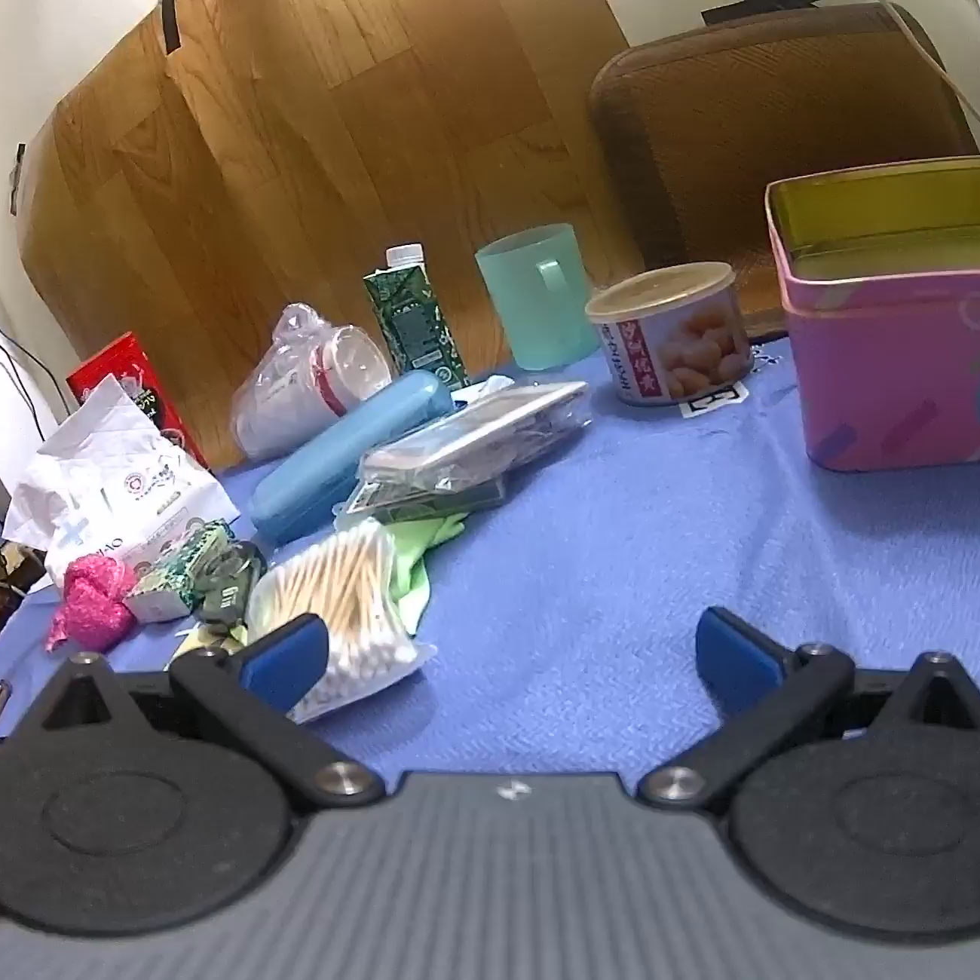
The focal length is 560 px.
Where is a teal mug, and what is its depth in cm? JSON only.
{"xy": [534, 274], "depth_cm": 38.2}
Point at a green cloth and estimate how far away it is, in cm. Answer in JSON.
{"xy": [417, 539], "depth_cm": 24.5}
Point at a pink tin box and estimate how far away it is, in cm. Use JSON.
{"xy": [957, 297], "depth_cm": 12.2}
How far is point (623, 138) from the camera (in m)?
0.40
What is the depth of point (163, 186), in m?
0.48
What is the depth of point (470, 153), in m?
0.45
